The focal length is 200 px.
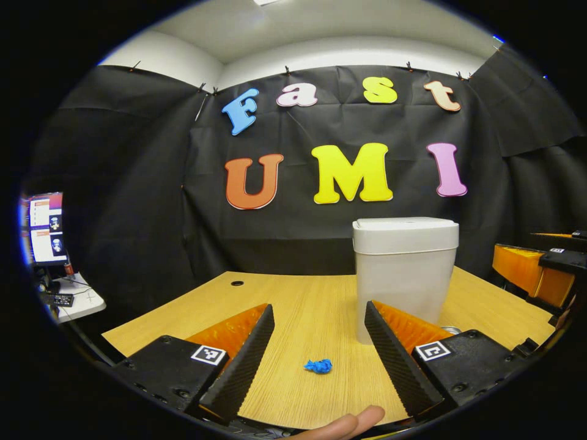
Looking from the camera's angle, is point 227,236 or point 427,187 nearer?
point 427,187

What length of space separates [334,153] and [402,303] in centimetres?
72.3

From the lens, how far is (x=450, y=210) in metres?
0.65

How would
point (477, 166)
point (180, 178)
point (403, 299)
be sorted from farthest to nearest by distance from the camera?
1. point (180, 178)
2. point (477, 166)
3. point (403, 299)

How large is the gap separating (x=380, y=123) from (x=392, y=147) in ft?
0.50

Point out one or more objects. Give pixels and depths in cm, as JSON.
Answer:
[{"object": "wooden desk", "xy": [304, 305], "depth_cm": 49.4}, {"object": "blue crumpled paper", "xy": [318, 366], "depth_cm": 24.1}]

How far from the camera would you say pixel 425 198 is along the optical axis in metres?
0.68

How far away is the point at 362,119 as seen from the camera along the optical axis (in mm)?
765

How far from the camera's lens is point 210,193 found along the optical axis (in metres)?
0.87

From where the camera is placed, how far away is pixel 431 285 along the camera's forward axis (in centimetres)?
24.0

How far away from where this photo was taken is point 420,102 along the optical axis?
663 millimetres

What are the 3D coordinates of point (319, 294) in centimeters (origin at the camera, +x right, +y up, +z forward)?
(7.5, -26.1, 56.0)

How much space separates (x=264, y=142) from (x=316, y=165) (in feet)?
0.94

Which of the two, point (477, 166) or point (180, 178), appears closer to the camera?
point (477, 166)

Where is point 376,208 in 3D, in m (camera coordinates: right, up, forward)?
(0.337, 0.057, 0.740)

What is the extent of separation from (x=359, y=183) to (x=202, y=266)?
0.86 m

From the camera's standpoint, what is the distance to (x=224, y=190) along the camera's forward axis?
874 millimetres

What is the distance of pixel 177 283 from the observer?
2.646 ft
